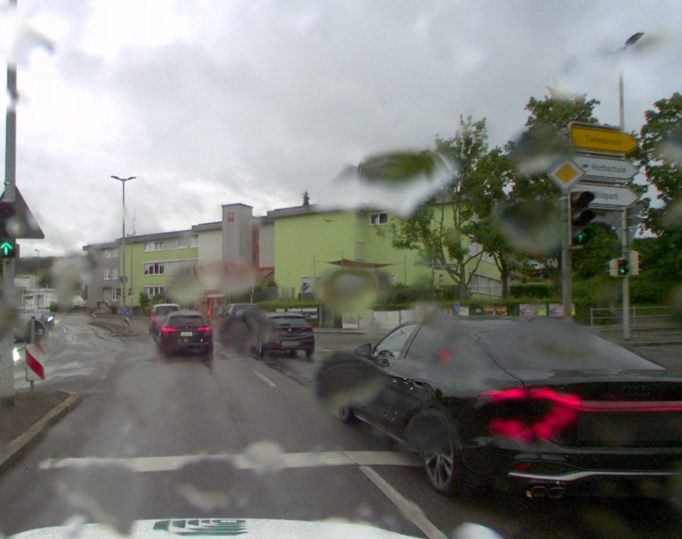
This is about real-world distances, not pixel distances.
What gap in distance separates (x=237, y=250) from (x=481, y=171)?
2681 cm

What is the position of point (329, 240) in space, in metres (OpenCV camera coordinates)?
(-1.81, -2.78, 56.91)

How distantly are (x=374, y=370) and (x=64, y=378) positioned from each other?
5.24 m

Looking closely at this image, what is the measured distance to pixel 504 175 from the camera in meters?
40.8

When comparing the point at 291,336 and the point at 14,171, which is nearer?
the point at 14,171

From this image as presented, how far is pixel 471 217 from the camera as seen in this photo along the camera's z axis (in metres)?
48.1

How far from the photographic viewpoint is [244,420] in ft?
24.3

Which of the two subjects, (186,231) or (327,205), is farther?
(186,231)

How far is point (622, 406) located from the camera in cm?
399

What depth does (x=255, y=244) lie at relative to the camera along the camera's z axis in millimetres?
62125

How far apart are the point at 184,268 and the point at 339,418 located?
6582cm

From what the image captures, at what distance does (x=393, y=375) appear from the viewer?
237 inches

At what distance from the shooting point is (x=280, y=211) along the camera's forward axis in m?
58.4

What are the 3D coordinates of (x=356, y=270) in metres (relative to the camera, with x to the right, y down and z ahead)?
(0.74, 0.12, 55.73)

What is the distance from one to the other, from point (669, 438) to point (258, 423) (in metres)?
4.48

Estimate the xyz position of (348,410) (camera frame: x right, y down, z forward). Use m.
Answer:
(0.02, 1.78, 7.38)

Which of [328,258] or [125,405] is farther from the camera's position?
[328,258]

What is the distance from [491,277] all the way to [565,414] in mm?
59976

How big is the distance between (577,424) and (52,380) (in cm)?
756

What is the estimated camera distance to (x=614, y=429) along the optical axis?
4.03 meters

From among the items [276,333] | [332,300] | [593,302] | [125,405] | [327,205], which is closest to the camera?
[125,405]

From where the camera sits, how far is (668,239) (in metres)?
39.5

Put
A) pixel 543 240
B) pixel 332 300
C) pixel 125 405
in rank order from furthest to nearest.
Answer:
pixel 332 300 > pixel 543 240 > pixel 125 405
